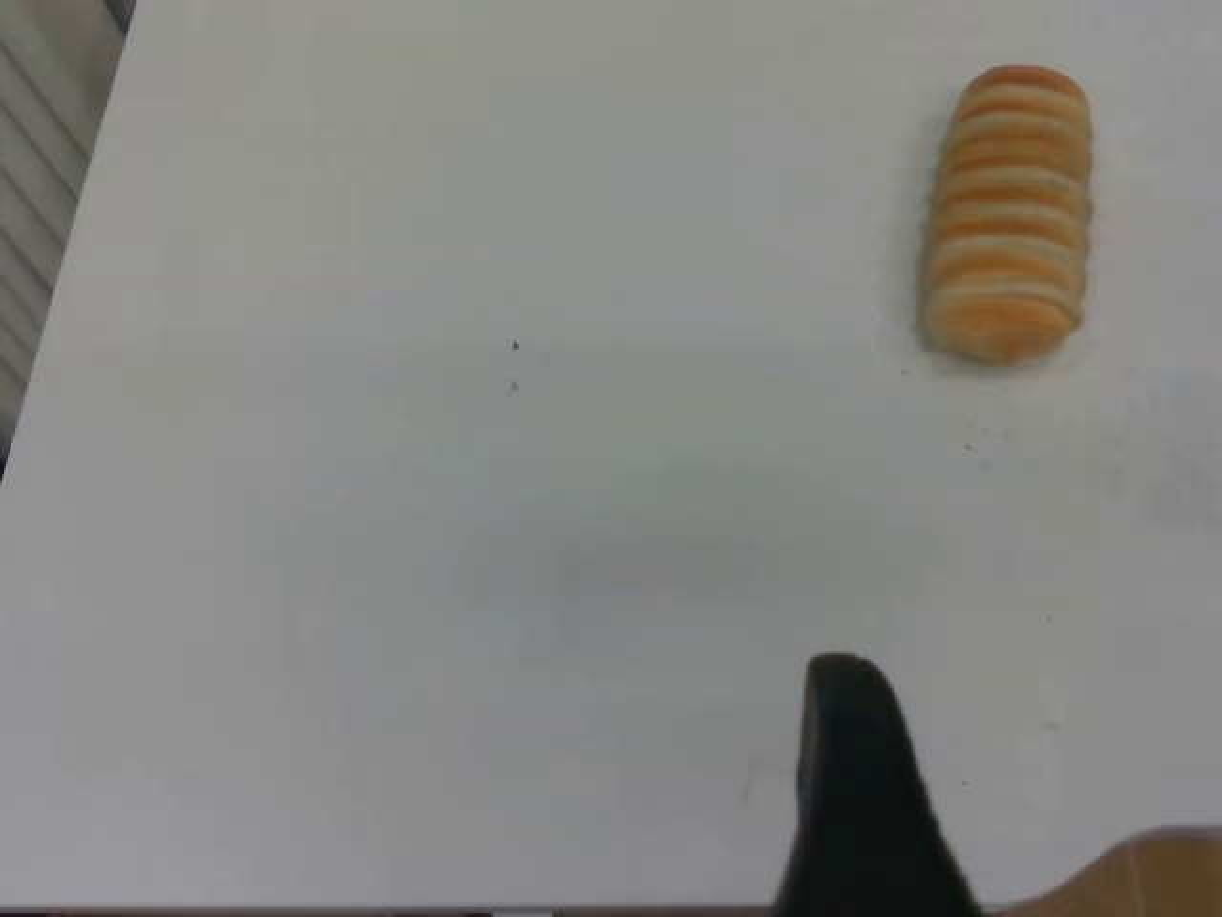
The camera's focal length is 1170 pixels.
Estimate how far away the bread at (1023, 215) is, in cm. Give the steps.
Physical size ~ 6.2 cm
Edge pixels: (933, 209), (1089, 220)
Size in the image = sqrt((1089 - 933)**2 + (220 - 209)**2) = 156 px
Depth = focal length * physical size / size in the image = 1170 * 6.2 / 156 = 46.5 cm
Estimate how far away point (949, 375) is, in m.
0.492
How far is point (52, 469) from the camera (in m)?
0.491
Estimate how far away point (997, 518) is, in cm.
46.2
